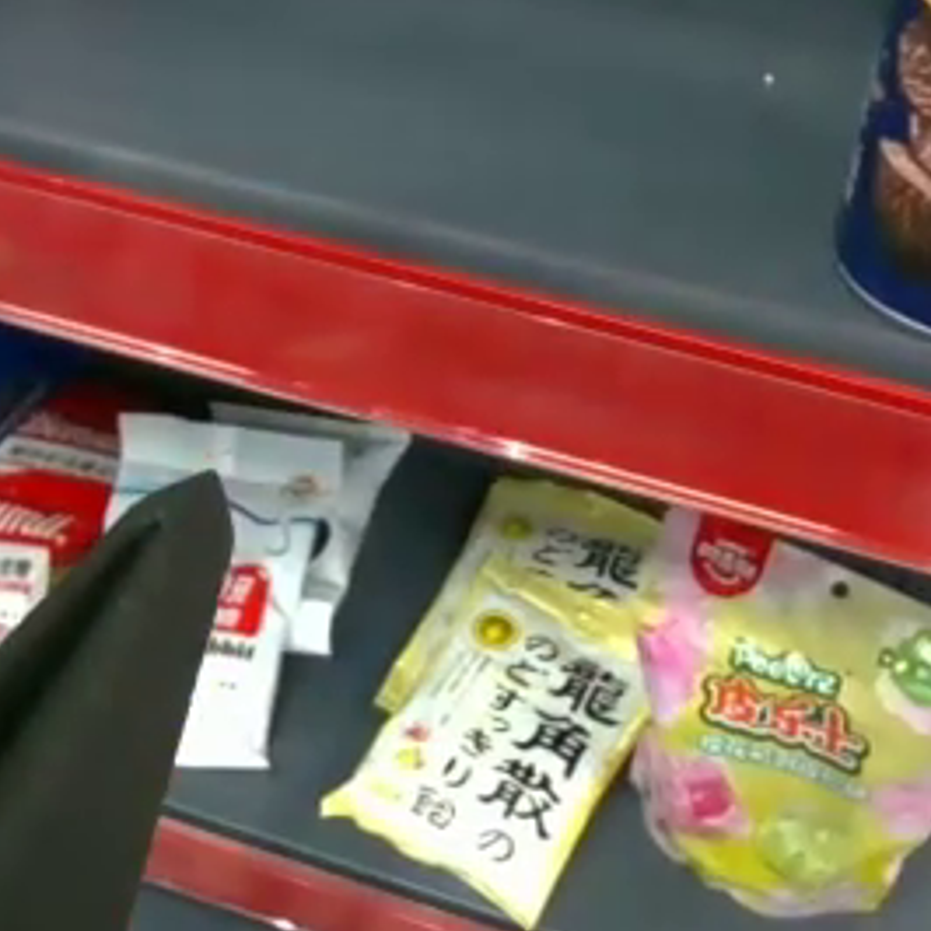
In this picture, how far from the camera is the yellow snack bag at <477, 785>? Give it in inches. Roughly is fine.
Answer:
26 inches
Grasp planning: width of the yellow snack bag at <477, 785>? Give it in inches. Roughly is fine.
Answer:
5 inches
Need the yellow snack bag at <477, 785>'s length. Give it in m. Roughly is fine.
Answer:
0.18 metres
